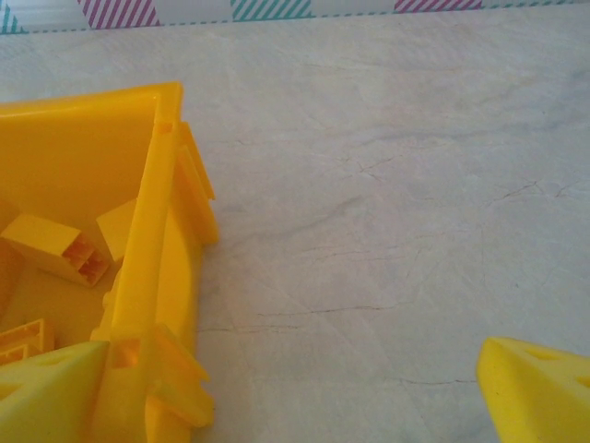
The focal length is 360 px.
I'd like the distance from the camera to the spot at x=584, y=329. about 15.5 centimetres
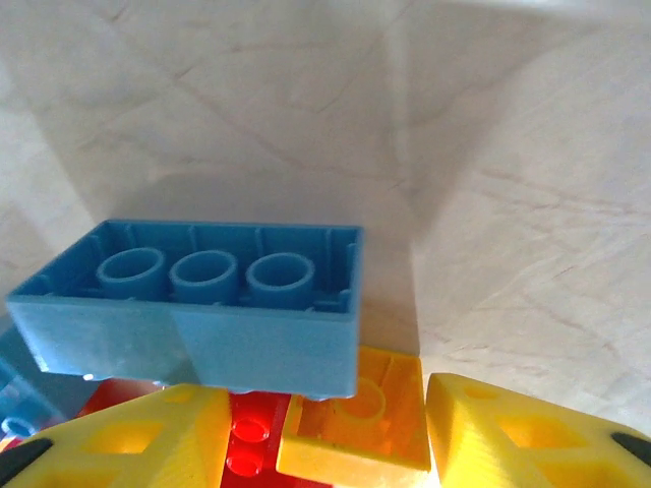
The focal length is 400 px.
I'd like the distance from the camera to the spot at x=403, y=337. about 10.4 centimetres
